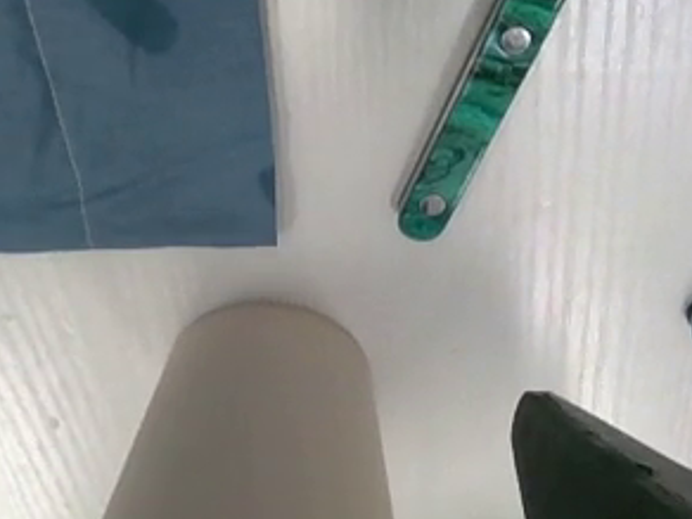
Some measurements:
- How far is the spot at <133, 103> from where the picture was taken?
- 211 mm
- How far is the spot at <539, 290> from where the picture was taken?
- 249 mm
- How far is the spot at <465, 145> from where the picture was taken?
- 214 mm
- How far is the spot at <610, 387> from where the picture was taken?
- 271 mm
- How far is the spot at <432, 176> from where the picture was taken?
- 219 mm
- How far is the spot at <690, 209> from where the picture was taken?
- 233 mm
